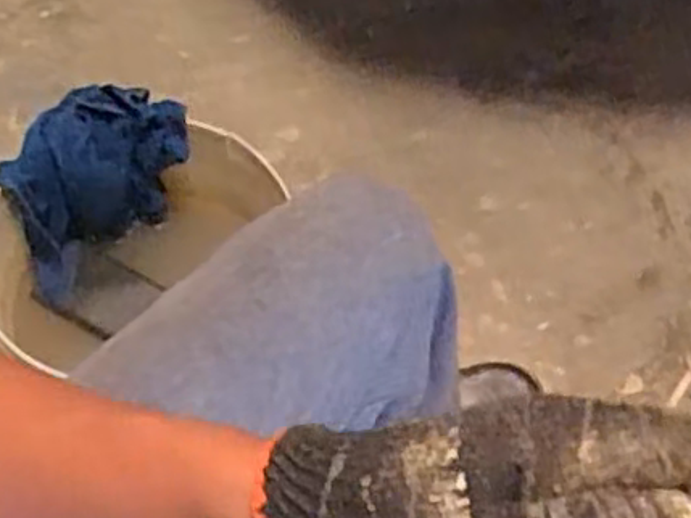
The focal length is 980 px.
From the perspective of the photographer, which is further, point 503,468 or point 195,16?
point 195,16

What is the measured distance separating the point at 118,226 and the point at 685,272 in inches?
25.88

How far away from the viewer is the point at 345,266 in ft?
1.64

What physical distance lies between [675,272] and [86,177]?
68.2 cm

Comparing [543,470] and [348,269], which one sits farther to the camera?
[348,269]

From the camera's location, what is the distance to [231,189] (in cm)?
89.0

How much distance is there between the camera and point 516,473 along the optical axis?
10.40 inches

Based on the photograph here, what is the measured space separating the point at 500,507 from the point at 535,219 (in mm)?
904

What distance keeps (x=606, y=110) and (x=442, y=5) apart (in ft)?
0.79

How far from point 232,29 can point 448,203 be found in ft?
1.08

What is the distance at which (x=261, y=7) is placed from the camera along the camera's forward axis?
1.18 meters

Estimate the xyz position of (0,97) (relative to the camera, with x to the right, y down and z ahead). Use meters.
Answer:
(-0.357, -0.168, 1.038)

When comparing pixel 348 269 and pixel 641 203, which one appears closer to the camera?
pixel 348 269

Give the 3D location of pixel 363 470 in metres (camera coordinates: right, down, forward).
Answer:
(0.005, 0.060, 0.279)

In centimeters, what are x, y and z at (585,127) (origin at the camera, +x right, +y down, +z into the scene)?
(29.4, -16.1, 119.1)

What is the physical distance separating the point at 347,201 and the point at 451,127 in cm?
68.3

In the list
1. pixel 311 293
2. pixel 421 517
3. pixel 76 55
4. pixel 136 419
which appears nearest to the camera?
pixel 421 517

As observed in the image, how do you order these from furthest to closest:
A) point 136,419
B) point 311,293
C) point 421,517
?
point 311,293 → point 136,419 → point 421,517

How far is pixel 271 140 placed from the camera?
112.0 cm

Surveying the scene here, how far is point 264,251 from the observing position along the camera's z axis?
0.51m

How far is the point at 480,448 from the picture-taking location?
26.7 centimetres

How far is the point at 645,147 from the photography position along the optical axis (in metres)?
1.18

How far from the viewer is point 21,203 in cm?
79.7
